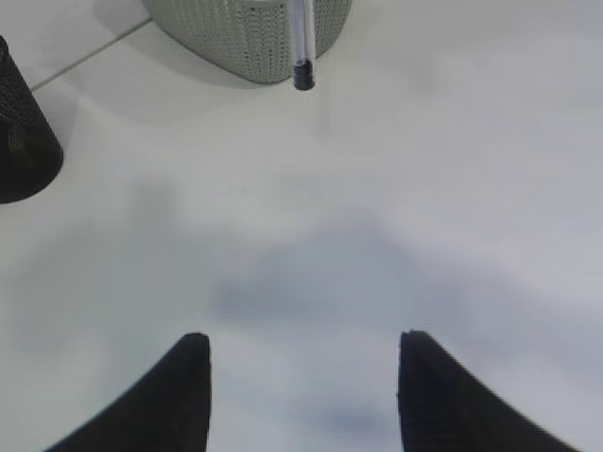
If the hand keeps moving straight where it points, how far until the fingertips are level with the pale green plastic basket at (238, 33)?
Still 14.5 inches.
Which way must you shift to be aligned with the pale green plastic basket: left or right?
Left, that's it.
For pointing straight at the pale green plastic basket, is the needed shift up or down in the camera frame?
Direction: up.
